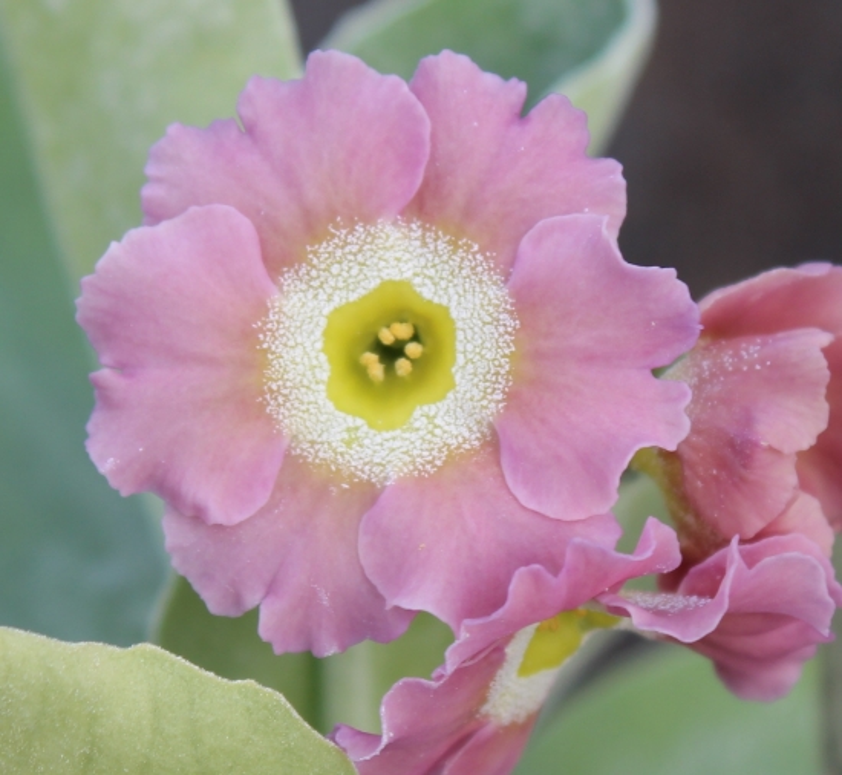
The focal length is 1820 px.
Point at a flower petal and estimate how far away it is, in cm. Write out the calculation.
Pixel: (182, 366)
Opposite edges: (173, 219), (195, 513)
Apparent size = √((195 - 173)² + (513 - 219)²) = 295 px
Actual size ≈ 1.2 cm
Distance = focal length × actual size / apparent size = 1820 × 1.2 / 295 = 7.4 cm
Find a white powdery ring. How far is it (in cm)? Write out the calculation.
Pixel: (355, 281)
Opposite edges: (306, 458), (466, 241)
Apparent size = √((466 - 306)² + (458 - 241)²) = 270 px
Actual size ≈ 1.1 cm
Distance = focal length × actual size / apparent size = 1820 × 1.1 / 270 = 7.4 cm
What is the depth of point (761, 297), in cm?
7.3
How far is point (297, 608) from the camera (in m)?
0.073
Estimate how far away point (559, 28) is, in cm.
10.5
